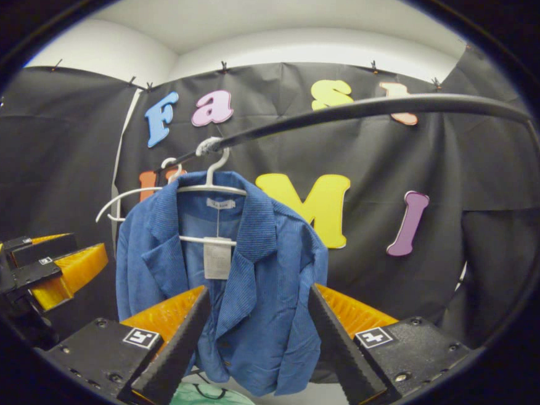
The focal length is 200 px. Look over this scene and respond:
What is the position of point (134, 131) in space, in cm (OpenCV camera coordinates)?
(-77.9, -48.4, 88.1)

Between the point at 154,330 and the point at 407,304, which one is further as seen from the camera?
the point at 407,304

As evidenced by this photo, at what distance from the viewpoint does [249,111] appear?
80.2 centimetres

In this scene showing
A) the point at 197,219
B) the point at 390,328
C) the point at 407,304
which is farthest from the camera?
the point at 407,304

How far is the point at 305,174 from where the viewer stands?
0.73 m

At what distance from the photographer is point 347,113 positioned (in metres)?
0.16

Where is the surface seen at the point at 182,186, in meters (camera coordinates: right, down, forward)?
(-0.153, -0.033, 0.320)

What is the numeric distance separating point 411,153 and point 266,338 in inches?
34.60

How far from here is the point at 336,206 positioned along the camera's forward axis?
2.272 feet

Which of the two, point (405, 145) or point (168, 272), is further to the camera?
point (405, 145)

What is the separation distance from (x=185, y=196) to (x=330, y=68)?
1.00 meters

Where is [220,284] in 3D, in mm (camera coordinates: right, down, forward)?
(-93, 179, 342)

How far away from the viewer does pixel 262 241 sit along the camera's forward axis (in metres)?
0.29

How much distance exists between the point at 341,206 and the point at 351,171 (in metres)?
0.16

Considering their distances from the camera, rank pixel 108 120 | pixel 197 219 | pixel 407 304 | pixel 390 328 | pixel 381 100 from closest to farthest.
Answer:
pixel 390 328 → pixel 381 100 → pixel 197 219 → pixel 407 304 → pixel 108 120

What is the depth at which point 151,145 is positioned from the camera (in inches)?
33.40

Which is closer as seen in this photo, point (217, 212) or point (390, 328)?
point (390, 328)

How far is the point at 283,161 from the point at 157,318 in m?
0.72

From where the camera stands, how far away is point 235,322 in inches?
11.22

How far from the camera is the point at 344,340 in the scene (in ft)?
0.23

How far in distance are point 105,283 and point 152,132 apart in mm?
977

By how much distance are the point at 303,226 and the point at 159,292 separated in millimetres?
300

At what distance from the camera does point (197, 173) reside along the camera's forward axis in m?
0.32
